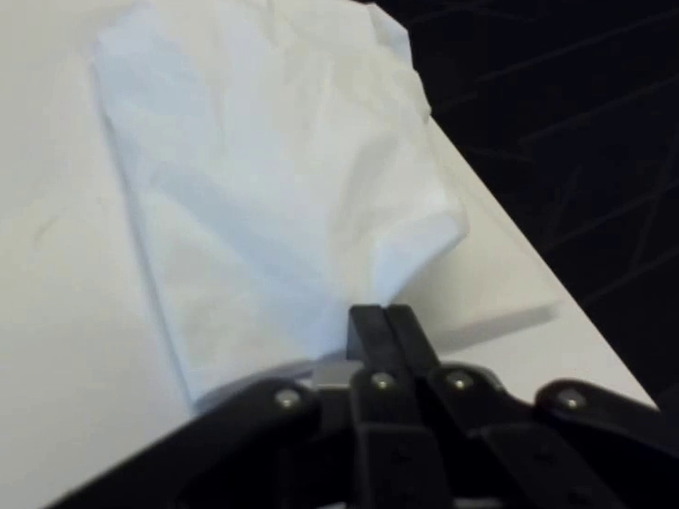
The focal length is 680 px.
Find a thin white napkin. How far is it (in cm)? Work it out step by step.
Position in the image: (250, 160)
Edge pixels: (129, 212), (431, 118)
Size in pixels = √((431 − 129)² + (212 − 118)²) = 316 px
Physical size ≈ 8.8 cm
Distance from the camera = focal length × physical size ÷ size in pixels = 680 × 8.8 ÷ 316 = 18.9 cm
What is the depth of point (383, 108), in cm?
18.8
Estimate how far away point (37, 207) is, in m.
0.183
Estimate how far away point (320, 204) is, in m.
0.173
